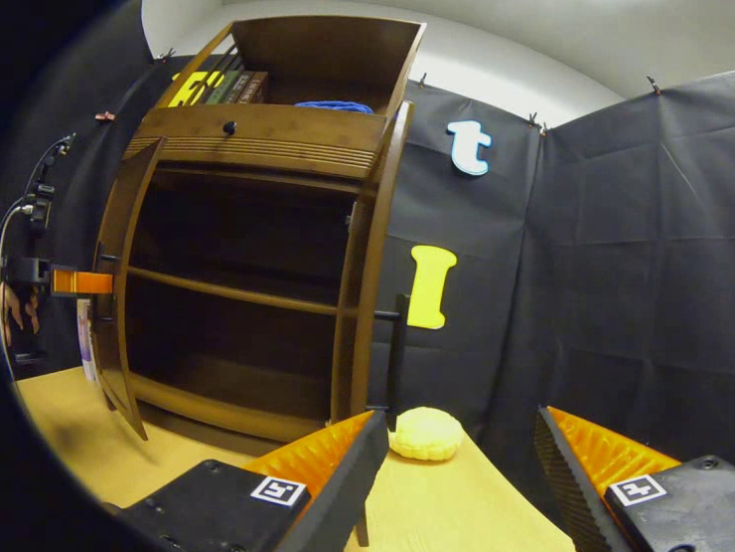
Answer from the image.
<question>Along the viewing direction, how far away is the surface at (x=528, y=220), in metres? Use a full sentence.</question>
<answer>The surface at (x=528, y=220) appears at a camera distance of 1.147 m.</answer>
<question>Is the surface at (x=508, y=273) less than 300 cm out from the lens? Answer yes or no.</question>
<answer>yes</answer>
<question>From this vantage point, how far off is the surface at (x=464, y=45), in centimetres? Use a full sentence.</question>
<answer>Measured from the camera, the surface at (x=464, y=45) is 165.6 cm away.</answer>
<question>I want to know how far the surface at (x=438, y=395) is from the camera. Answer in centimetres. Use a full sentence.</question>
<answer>The surface at (x=438, y=395) lies at roughly 114.4 cm from the camera.</answer>
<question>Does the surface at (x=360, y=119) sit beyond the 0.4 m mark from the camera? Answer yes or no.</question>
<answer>yes</answer>
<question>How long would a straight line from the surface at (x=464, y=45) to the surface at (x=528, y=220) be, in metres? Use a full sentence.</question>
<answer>The 3D distance between the surface at (x=464, y=45) and the surface at (x=528, y=220) comes to 1.716 m.</answer>
